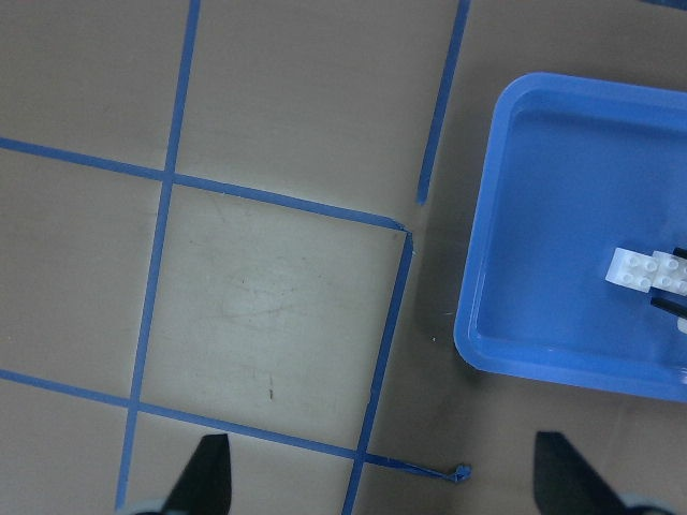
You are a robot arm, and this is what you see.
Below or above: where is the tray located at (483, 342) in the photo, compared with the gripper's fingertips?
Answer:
above
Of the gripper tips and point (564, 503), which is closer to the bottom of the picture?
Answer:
point (564, 503)
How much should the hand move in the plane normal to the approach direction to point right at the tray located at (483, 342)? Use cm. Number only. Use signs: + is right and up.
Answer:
(11.8, -5.5)
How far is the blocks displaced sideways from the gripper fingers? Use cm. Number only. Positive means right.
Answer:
26.1
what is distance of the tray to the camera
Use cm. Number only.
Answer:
47.4
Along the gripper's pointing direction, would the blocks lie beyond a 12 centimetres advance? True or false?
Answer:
true
